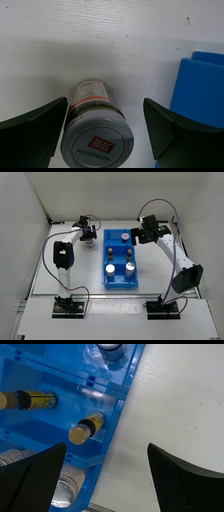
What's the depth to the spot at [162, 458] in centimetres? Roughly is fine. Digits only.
10
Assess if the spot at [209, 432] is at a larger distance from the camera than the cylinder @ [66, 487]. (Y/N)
Y
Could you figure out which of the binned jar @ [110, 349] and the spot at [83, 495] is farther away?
spot at [83, 495]
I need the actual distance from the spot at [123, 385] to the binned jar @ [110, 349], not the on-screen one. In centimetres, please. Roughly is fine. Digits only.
8
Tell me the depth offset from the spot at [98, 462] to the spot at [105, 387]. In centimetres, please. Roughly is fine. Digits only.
-7
